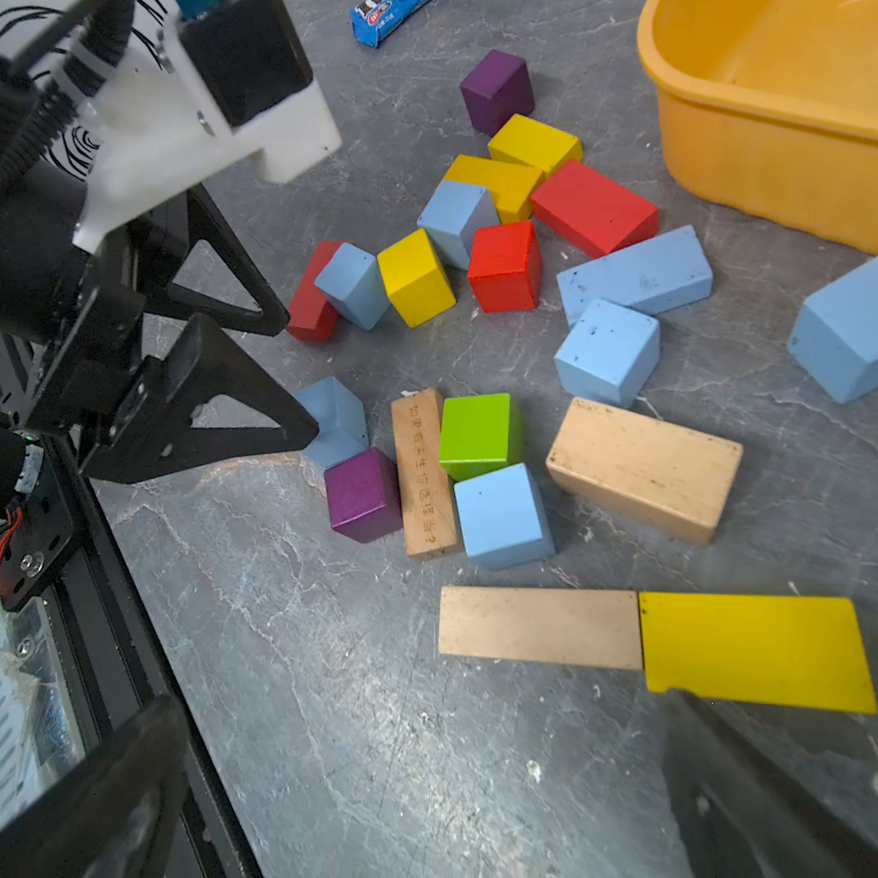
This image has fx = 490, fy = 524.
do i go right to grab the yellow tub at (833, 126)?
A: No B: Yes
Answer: B
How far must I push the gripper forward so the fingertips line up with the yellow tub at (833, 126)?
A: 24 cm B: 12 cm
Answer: B
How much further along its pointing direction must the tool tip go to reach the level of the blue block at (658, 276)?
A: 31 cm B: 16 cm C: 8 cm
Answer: B
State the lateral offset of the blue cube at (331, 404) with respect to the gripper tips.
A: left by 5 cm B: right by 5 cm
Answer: A
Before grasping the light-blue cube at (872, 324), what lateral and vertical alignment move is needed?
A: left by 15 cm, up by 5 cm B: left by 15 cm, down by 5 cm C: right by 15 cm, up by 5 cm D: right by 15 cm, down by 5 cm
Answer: C
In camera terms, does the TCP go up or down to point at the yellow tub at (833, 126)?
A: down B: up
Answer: B
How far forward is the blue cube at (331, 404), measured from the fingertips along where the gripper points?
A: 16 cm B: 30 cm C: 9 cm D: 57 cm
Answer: A
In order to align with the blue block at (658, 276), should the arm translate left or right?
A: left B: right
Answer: B
